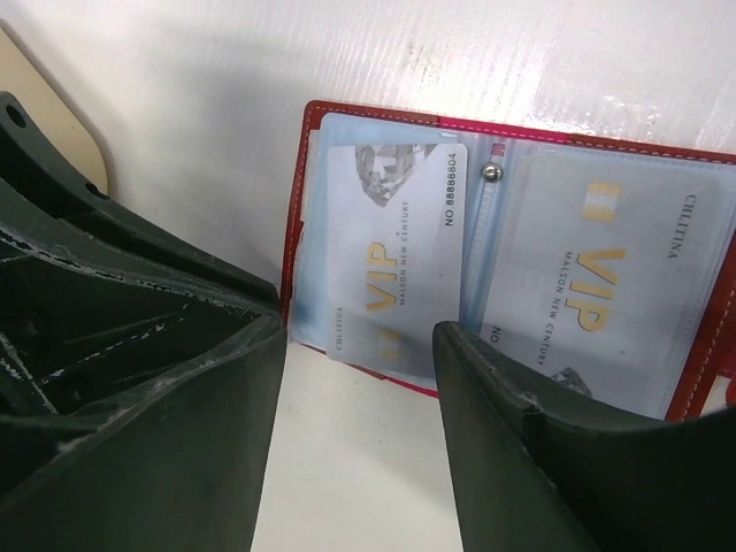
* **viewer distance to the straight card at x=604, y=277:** 142 mm
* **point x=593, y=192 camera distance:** 141 mm
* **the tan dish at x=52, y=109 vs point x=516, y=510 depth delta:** 170 mm
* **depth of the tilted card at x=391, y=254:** 170 mm
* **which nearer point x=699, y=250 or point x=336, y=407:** Point x=699, y=250
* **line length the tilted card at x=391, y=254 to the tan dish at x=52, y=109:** 211 mm
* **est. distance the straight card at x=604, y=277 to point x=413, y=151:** 77 mm
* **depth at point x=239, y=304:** 165 mm
